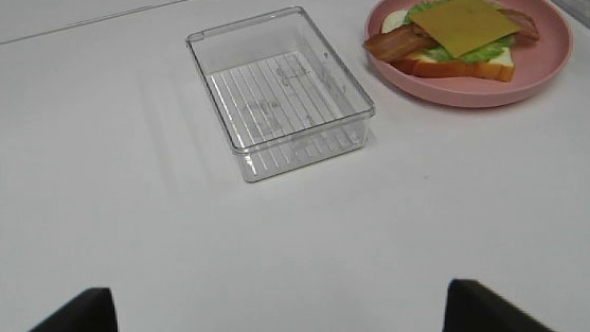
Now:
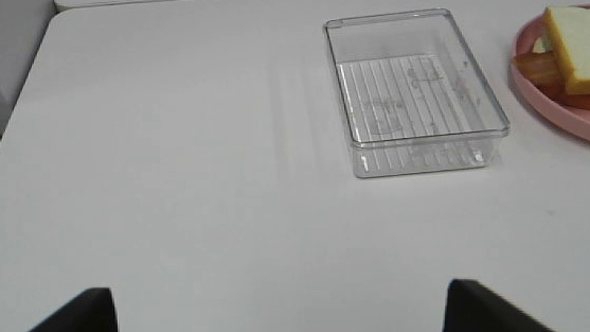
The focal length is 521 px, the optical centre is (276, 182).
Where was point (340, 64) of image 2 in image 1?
[210, 75]
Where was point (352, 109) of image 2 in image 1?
[230, 117]
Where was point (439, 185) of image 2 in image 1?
[325, 172]
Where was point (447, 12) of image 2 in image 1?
[301, 9]
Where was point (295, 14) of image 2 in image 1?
[155, 33]
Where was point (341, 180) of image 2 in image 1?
[233, 188]
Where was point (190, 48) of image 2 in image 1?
[51, 85]
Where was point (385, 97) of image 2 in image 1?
[259, 99]
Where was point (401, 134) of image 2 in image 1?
[281, 131]
